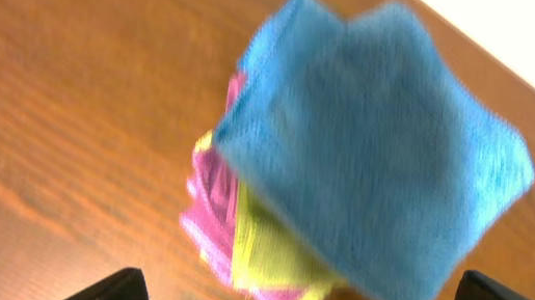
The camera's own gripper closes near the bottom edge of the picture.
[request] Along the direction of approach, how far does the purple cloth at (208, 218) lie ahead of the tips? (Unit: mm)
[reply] 105
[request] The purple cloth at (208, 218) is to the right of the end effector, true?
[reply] No
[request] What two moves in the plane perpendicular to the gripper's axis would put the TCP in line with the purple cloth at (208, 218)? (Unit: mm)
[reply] 55 to the left / 50 down
